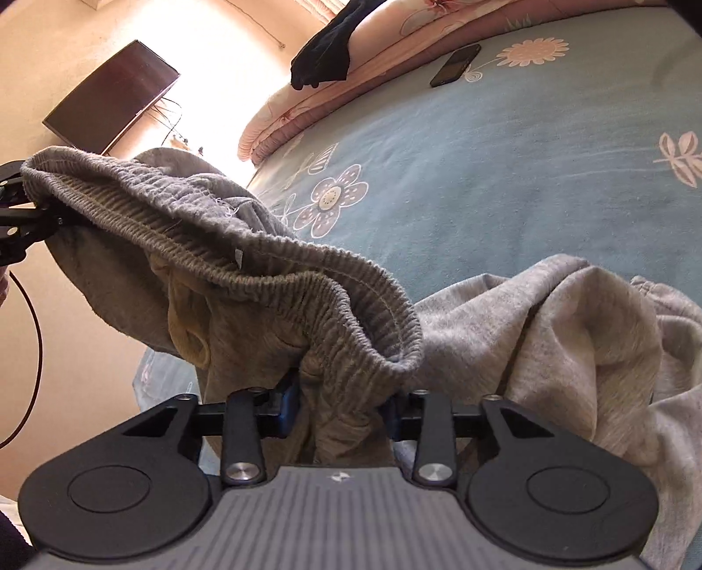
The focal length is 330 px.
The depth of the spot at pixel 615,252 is 17.1 centimetres.
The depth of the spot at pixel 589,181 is 20.8 centimetres.
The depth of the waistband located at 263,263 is 11.0 centimetres.
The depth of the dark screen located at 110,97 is 107.3 centimetres.
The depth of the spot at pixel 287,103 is 89.6 centimetres.
